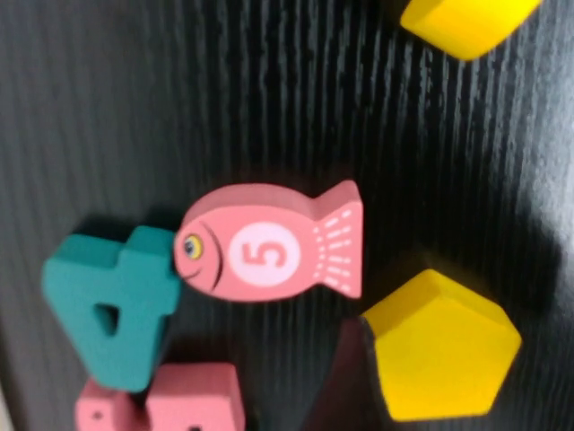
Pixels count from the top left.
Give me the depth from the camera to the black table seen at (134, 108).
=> I'd estimate 11.0 centimetres.
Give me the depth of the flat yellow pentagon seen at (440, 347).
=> I'd estimate 12.0 centimetres.
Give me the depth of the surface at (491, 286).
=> I'd estimate 12.3 centimetres.
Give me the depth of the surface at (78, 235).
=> I'd estimate 12.0 centimetres.
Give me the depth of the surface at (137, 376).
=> I'd estimate 12.6 centimetres.
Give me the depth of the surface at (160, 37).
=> I'd estimate 10.4 centimetres.
